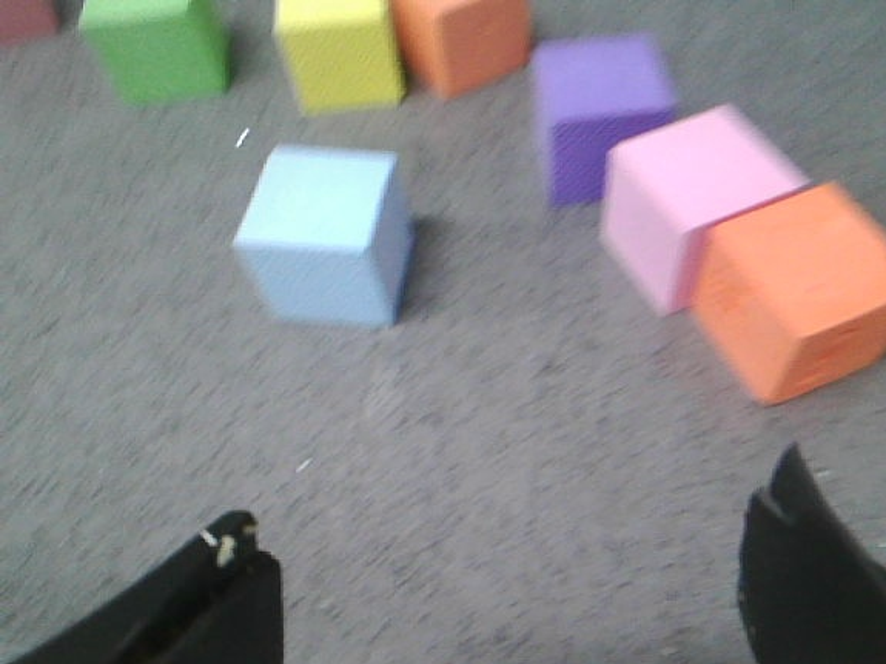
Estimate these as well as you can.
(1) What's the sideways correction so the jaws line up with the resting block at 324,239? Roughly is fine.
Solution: Left 8 centimeters.
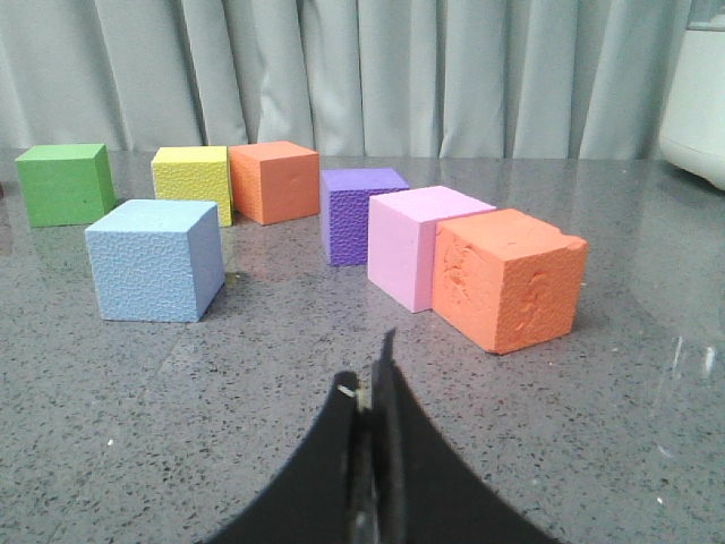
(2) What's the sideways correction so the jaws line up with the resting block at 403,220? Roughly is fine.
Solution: Right 2 centimeters.
